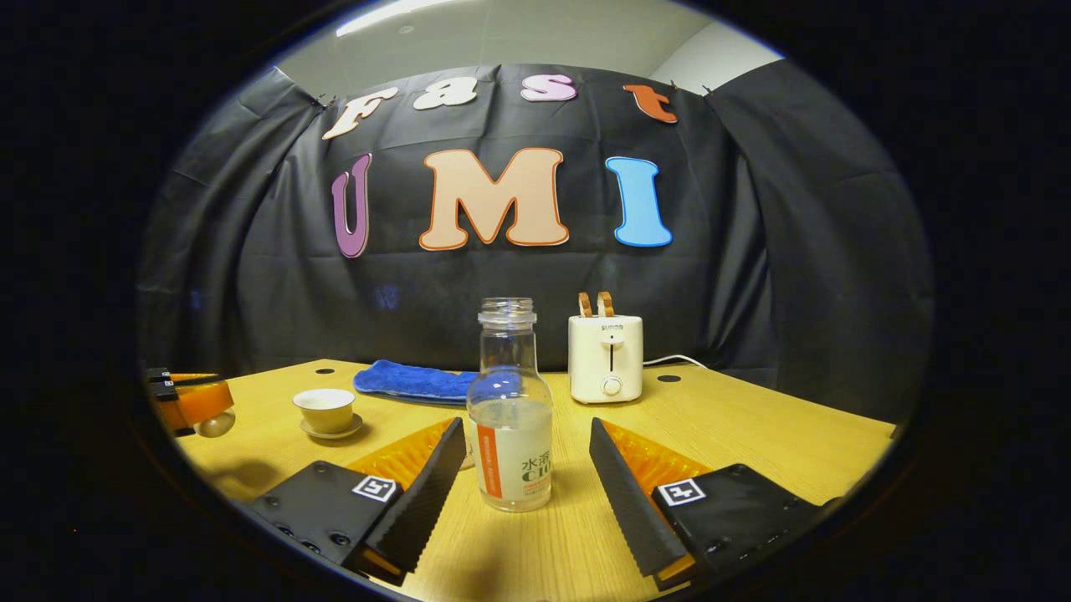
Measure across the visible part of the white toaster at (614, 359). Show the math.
True size ≈ 12.8 cm
Opposite edges: (568, 359), (642, 359)
Size in pixels = 642 − 568 = 74 px
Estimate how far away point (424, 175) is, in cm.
60.7
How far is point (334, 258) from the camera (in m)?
0.595
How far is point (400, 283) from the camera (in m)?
0.636
